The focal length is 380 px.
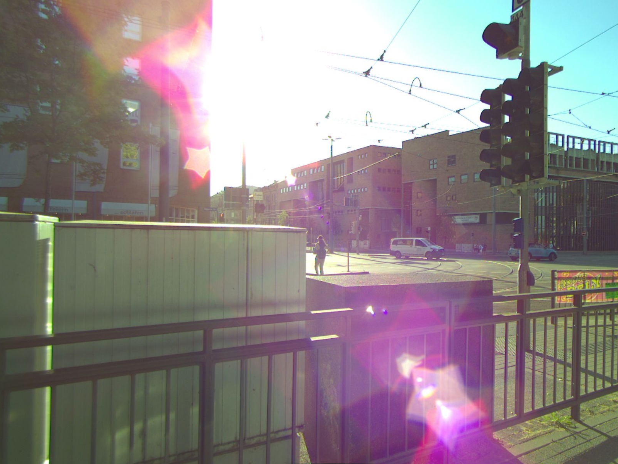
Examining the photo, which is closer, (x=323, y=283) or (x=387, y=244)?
(x=323, y=283)

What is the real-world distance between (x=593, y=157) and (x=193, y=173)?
75.6 meters

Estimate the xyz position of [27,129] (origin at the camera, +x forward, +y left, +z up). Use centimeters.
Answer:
(1163, 811, 283)

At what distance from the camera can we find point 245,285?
1218 centimetres

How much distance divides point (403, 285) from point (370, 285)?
1.09m

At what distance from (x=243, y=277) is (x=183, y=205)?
1655cm

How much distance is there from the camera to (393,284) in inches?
505

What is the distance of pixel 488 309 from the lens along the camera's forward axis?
27.3 feet

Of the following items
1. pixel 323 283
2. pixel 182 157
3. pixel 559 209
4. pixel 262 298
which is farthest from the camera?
pixel 559 209

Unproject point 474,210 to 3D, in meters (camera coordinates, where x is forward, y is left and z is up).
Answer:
(65.16, -29.18, 3.65)

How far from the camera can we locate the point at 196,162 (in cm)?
2791

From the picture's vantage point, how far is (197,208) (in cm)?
2787

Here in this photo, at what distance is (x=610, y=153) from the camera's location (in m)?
69.1

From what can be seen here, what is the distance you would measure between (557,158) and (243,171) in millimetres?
60765

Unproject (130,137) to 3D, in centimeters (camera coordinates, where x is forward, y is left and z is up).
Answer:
(1321, 593, 302)

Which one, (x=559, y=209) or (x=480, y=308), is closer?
(x=480, y=308)

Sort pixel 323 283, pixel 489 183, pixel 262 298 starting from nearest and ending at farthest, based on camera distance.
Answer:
pixel 489 183
pixel 262 298
pixel 323 283

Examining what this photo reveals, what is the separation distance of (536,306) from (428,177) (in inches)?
2631

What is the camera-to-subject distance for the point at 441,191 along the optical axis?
68.3 m

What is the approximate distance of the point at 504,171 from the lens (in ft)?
15.8

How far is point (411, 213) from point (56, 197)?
61.4 metres

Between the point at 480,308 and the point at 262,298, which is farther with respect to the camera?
the point at 262,298

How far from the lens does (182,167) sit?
27.5 m
